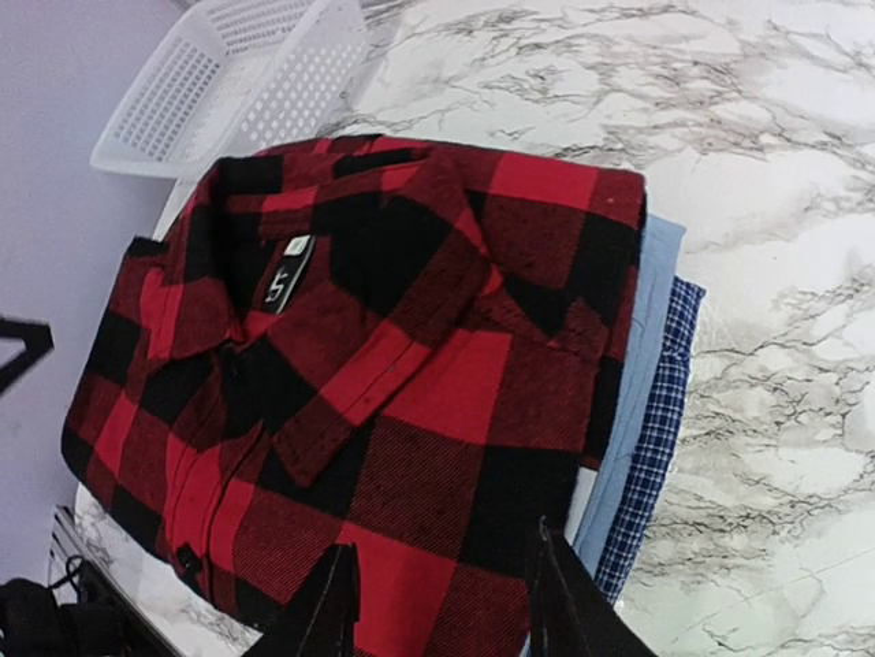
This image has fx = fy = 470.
Q1. Would it be wrong to say the part of the light blue collared shirt at x=637, y=371 is in the right half of the picture?
A1. no

Q2. Suppose the light blue collared shirt at x=637, y=371 gets nudged to the left in the picture; would it end up more centred?
A2. yes

Q3. To get the small dark label at x=287, y=274 more centred, should the arm rotate the camera a bit right?
A3. no

Q4. Suppose someone pokes the blue checked shirt at x=661, y=440 so it slides right in the picture; does it go away from the centre or toward the centre of the frame?
A4. away from the centre

